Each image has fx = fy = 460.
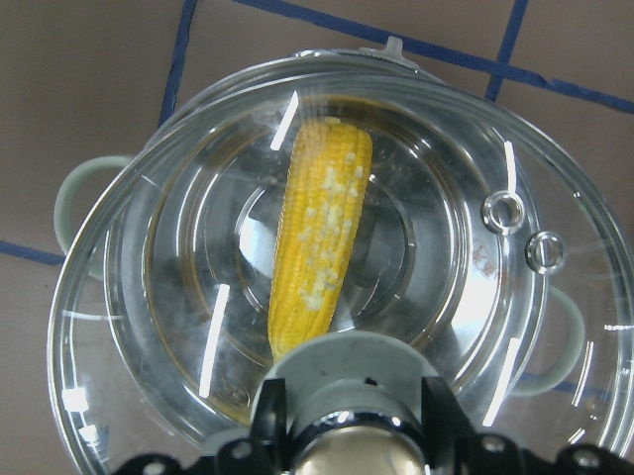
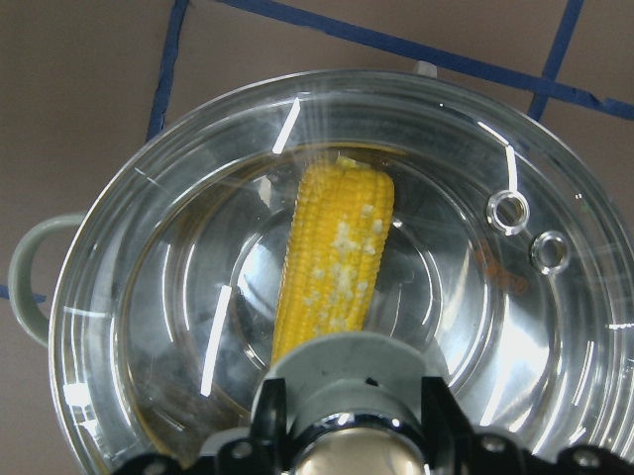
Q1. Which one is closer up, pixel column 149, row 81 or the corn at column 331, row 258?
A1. corn at column 331, row 258

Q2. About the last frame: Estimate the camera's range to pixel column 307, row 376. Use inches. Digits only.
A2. 6

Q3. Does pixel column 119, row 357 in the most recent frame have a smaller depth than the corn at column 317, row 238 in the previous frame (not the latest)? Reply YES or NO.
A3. YES.

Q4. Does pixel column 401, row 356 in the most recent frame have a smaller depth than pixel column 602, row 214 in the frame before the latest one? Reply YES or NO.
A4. YES.

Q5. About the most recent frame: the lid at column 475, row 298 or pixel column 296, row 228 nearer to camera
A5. pixel column 296, row 228

